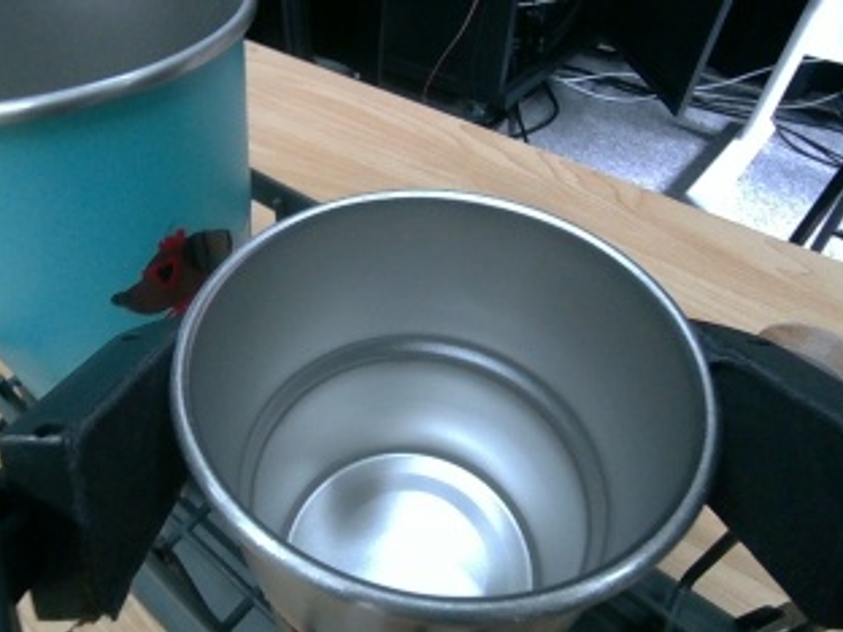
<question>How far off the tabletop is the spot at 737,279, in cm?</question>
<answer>Around 0.0 centimetres</answer>
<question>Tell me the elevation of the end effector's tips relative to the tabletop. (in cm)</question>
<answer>Around 11.0 centimetres</answer>
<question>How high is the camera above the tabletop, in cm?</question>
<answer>Around 19.5 centimetres</answer>
